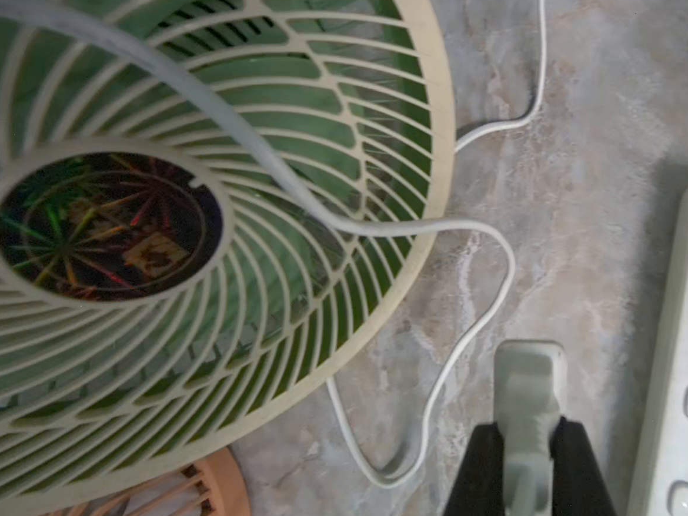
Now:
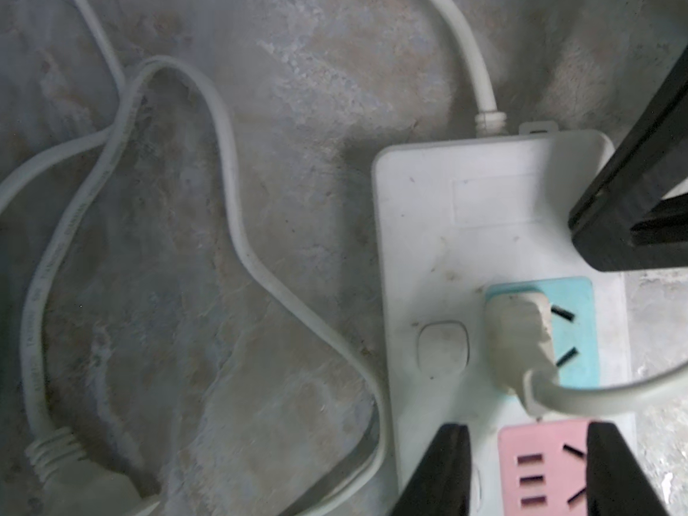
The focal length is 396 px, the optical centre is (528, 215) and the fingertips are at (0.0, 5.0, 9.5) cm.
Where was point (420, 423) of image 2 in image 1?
out of view
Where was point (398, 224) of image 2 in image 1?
out of view
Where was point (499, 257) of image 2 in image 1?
out of view
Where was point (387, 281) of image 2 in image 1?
out of view
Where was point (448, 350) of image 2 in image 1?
out of view
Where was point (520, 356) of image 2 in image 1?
out of view
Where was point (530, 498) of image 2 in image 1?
out of view
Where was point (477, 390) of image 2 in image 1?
out of view
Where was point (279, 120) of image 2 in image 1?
[616, 142]
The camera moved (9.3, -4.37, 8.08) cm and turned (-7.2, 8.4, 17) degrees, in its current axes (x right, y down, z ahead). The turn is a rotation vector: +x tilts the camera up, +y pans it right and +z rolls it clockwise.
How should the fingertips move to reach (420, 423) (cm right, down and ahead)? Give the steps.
In image 1: out of view, so can't triangulate
Depth by eye ≈ 12.3 cm
Right of the camera ≈ -3.4 cm
Down from the camera ≈ 6.1 cm
From the fingertips = (right, down, depth) − fingertips = (-3.4, 6.1, 12.3) − (0.0, 5.0, 9.5) = (-3.4, 1.1, 2.8) cm
Between the fingers? no
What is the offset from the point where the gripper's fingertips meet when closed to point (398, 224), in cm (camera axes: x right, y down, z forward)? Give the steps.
In image 1: out of view, so can't triangulate
Depth by eye ≈ 12.3 cm
Right of the camera = (x − centre x) × depth / focal length = (398 − 528) × 12.3 / 396 = -4.0 cm
Down from the camera = (y − centre y) × depth / focal length = (224 − 215) × 12.3 / 396 = 0.3 cm
From the fingertips = (right, down, depth) − fingertips = (-4.0, 0.3, 12.3) − (0.0, 5.0, 9.5) = (-4.0, -4.7, 2.8) cm
Between the fingers? no
